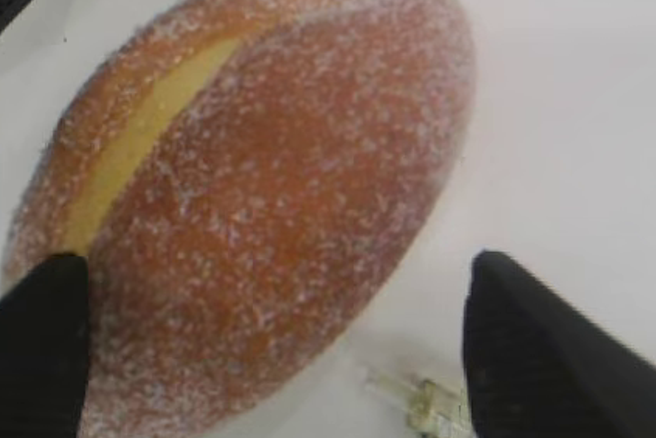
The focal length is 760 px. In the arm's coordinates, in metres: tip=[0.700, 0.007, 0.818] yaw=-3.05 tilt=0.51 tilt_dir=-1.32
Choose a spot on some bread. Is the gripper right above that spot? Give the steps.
Bread: pixel (264, 212)
Going straight down, the gripper lands at: (278, 308)
Offset right in the image ~ -0.002 m
Offset up in the image ~ 0.014 m
Image right, in the arm's axes = (cos(yaw), sin(yaw)) = (cos(-3.05), sin(-3.05)) = (-0.996, -0.091)
Image up, in the arm's axes = (-sin(yaw), cos(yaw)) = (0.091, -0.996)
Move = offset right * image right + offset up * image up = -0.002 * (-0.996, -0.091) + 0.014 * (0.091, -0.996) = (0.003, -0.014) m
Goal = tip + move = (0.700, 0.007) + (0.003, -0.014) = (0.703, -0.007) m
Length of the move = sqrt(0.003**2 + (-0.014)**2) = 0.014 m
Lined up (within 0.02 m)? 0.014 < 0.02, so yes
